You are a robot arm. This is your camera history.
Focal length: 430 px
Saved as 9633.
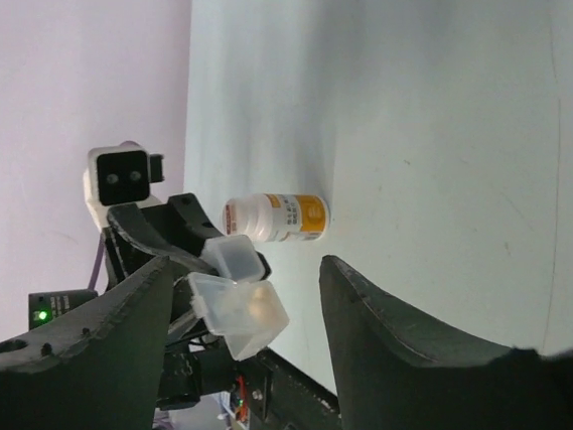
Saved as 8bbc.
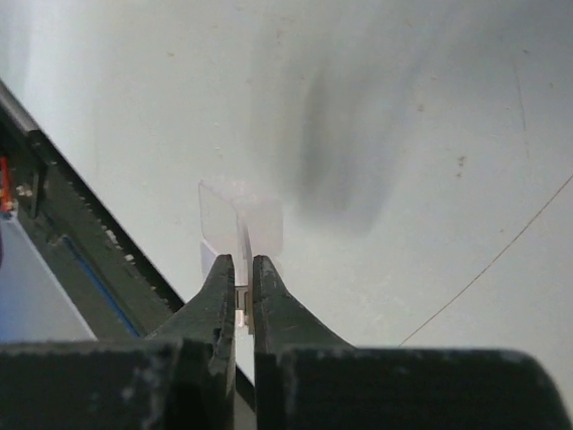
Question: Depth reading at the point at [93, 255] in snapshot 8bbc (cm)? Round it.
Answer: 36 centimeters

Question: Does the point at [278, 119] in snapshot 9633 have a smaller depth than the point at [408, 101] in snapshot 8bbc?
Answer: no

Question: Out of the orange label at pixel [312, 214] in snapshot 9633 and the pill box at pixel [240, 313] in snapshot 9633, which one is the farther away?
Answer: the orange label

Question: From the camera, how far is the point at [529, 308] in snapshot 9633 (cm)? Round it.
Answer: 30 centimeters

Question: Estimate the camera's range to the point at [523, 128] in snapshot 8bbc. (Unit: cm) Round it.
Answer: 15 centimeters

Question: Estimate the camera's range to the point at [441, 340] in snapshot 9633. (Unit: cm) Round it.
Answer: 8 centimeters

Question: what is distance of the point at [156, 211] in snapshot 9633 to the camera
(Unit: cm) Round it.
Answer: 31 centimeters

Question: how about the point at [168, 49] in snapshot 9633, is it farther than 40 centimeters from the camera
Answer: yes

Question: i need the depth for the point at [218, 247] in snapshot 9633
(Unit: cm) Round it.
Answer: 22 centimeters

